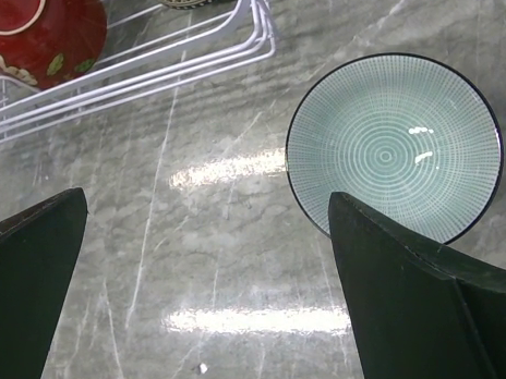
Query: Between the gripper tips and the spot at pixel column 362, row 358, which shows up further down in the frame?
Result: The spot at pixel column 362, row 358
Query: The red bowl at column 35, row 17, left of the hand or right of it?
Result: Left
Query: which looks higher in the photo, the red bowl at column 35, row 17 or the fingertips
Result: The red bowl at column 35, row 17
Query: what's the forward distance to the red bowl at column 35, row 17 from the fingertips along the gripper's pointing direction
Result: 20.0 cm
